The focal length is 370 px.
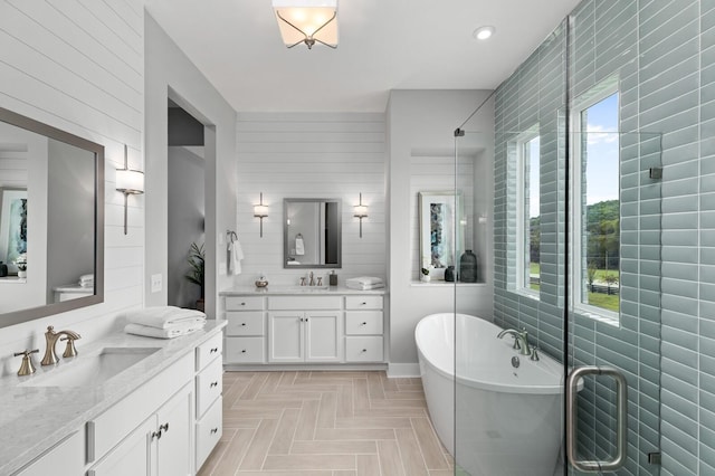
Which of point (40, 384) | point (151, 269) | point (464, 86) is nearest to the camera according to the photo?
point (40, 384)

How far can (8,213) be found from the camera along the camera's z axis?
1.45m

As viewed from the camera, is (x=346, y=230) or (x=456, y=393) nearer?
(x=456, y=393)

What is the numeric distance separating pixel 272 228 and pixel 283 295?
952 millimetres

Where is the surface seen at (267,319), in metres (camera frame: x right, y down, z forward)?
(-0.97, 0.87, 3.97)

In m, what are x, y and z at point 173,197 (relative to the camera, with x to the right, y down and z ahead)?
(-2.46, -0.55, 4.93)

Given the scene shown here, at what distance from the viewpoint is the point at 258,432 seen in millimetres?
2754

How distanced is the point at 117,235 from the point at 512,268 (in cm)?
211

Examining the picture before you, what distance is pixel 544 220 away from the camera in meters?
1.05

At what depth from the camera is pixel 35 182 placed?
1571 millimetres

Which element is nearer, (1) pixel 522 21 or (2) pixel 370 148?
(1) pixel 522 21

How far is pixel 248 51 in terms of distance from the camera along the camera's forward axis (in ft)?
9.95

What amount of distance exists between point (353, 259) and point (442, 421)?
7.59ft

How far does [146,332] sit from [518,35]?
10.5 feet

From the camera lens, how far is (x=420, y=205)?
4270 millimetres

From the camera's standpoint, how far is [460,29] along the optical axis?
271cm

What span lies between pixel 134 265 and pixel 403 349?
8.62 feet

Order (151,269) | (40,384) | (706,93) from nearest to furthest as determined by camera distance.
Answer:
(706,93)
(40,384)
(151,269)

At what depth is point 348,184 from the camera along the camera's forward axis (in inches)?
177

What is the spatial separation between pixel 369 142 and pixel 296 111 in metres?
0.95

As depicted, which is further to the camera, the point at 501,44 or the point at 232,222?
the point at 232,222

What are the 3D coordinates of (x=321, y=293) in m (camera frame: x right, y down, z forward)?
(-0.39, 0.59, 3.95)

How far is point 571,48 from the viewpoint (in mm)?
943
